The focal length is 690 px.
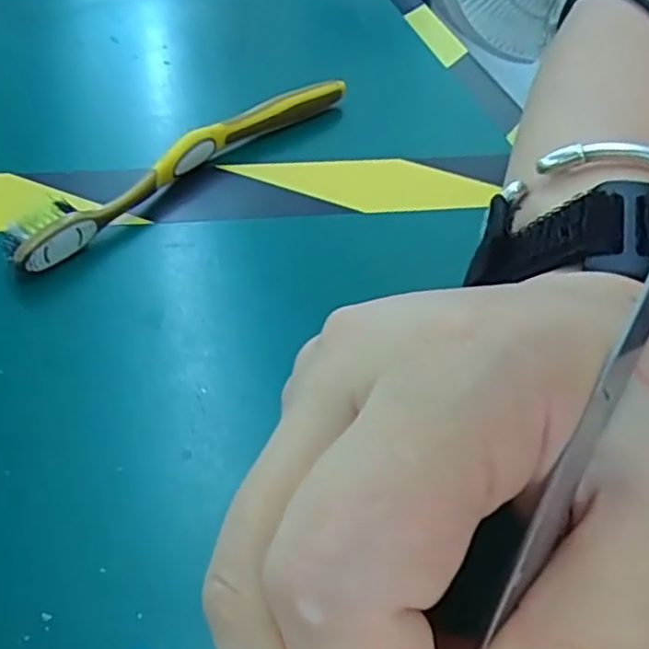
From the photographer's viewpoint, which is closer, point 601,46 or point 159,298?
point 159,298

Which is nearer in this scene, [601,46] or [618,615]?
[618,615]

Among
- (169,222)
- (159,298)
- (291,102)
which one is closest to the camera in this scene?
(159,298)

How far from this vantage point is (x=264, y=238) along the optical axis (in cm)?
25.0

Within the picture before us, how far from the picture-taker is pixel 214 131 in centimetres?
27.7

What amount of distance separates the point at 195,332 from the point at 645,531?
0.138 metres

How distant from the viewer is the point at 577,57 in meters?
0.258

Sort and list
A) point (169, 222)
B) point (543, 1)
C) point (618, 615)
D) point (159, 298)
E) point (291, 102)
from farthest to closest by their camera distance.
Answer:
point (543, 1)
point (291, 102)
point (169, 222)
point (159, 298)
point (618, 615)

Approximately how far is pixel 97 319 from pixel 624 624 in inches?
6.42

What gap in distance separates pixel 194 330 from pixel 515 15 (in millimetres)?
626

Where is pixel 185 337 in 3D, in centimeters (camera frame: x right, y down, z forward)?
(-4.2, 0.4, 20.5)

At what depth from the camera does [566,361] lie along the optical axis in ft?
0.336

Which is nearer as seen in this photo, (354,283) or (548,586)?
(548,586)

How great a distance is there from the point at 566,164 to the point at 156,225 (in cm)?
13.8

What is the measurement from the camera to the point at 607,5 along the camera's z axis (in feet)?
0.822

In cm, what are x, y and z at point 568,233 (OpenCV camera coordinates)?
(5.8, -2.2, 16.7)

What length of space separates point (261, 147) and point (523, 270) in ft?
0.543

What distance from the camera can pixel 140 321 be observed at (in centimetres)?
20.9

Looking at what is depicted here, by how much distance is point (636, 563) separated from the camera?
100 mm

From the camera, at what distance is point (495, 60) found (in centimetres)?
73.0

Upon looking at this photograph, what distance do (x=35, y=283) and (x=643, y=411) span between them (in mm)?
180

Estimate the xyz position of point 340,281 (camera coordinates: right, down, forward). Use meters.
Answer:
(0.005, -0.015, 0.234)

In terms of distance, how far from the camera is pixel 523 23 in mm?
710
